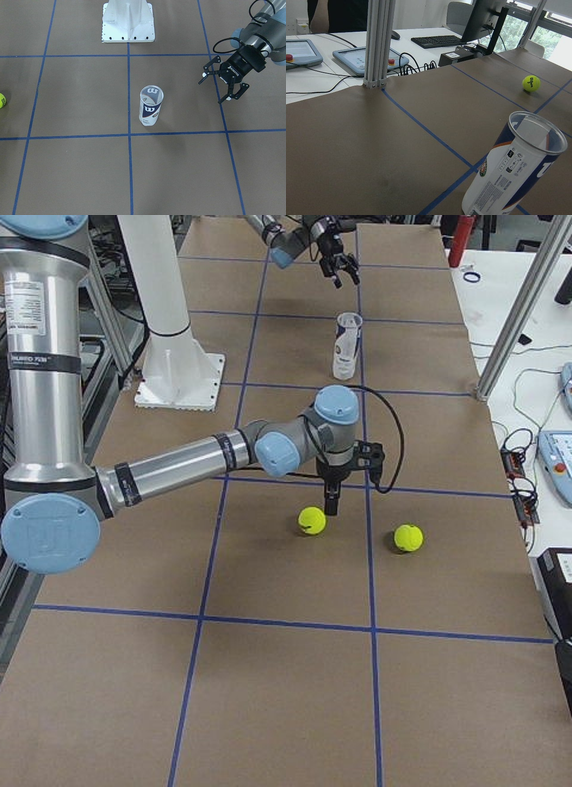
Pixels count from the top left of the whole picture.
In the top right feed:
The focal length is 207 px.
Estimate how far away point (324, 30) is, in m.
1.24
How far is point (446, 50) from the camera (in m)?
1.36
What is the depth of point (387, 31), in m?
0.56
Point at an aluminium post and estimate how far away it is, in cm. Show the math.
Location: (379, 43)
Opposite edges: (366, 43), (390, 44)
Span in the image = sqrt((390 - 366)^2 + (44 - 43)^2) = 24 px
True span ≈ 6.5 cm
Depth = focal length * true span / span in the image = 207 * 6.5 / 24 = 56.1 cm
